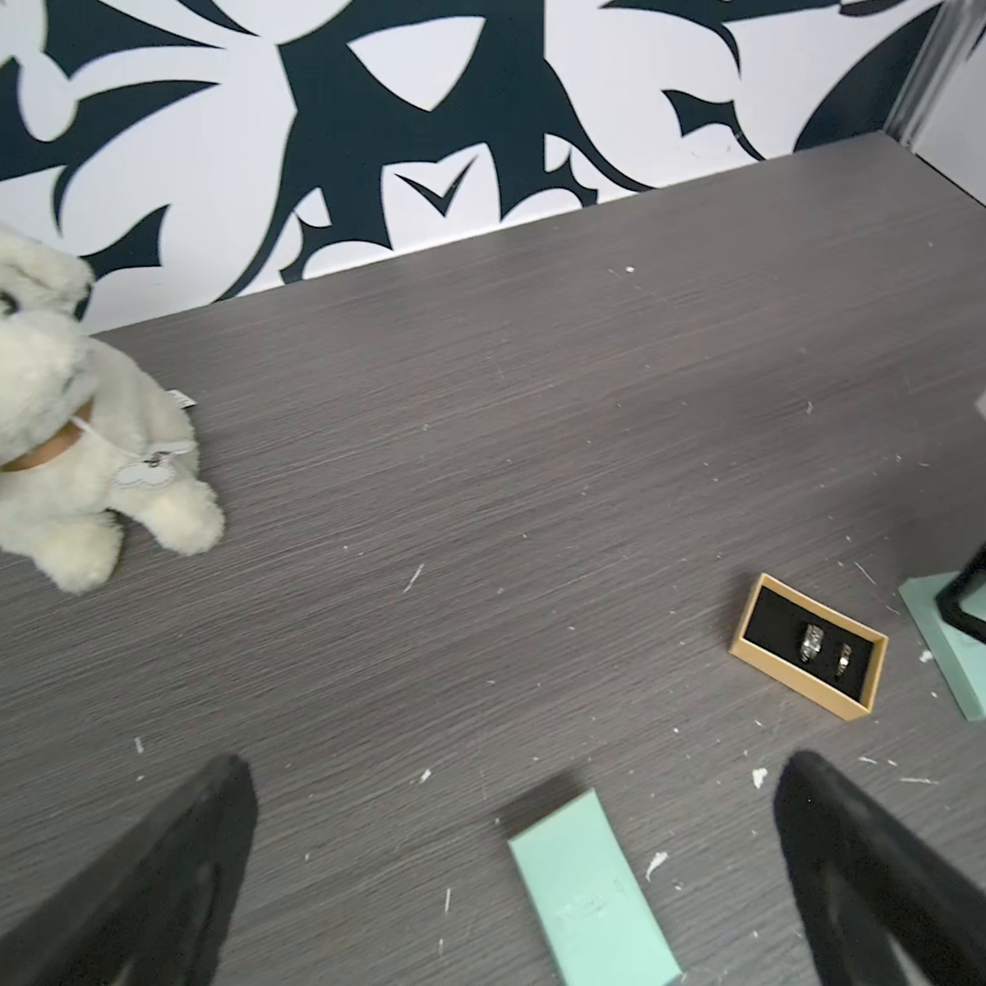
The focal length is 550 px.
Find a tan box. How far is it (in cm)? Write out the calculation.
Position in the image: (799, 678)
Edges: (790, 689), (831, 609)
Span in pixels = √((831 - 790)² + (689 - 609)²) = 90 px
Physical span ≈ 5.4 cm
Depth = focal length × physical span / span in pixels = 550 × 5.4 / 90 = 33.0 cm
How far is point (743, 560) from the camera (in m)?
0.388
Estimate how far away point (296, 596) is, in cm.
38.3
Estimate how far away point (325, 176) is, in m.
0.534
